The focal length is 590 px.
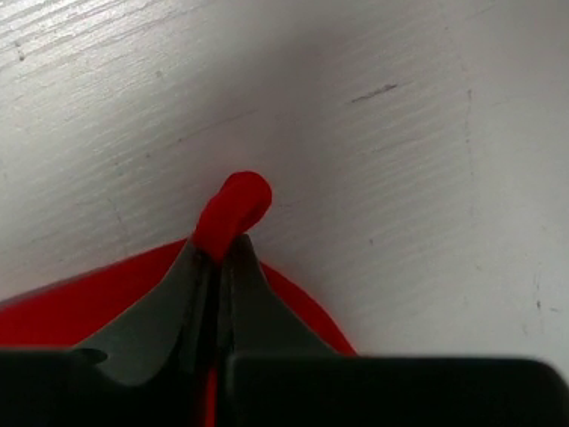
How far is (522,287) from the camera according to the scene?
164mm

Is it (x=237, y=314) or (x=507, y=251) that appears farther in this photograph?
(x=507, y=251)

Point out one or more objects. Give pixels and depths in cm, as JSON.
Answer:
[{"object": "t-shirt", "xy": [237, 208], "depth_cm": 14.2}]

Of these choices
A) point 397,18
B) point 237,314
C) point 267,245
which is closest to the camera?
point 237,314

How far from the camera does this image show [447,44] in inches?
5.31

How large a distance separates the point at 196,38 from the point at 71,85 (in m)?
0.031

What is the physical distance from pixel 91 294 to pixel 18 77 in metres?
0.057

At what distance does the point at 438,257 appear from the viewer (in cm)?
15.8

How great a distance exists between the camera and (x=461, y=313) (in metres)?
0.166

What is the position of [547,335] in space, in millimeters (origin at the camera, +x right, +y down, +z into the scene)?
(73, 34, 172)

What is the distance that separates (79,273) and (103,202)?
0.070 ft

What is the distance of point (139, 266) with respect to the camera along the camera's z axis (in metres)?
0.149

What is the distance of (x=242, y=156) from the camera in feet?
0.463

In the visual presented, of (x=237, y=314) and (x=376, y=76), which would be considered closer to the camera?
(x=237, y=314)

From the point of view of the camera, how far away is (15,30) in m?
0.124

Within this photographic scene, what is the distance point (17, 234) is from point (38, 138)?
26 mm

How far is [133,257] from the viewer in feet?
0.491

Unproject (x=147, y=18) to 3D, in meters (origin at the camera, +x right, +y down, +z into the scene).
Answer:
(-0.030, -0.043, 0.126)
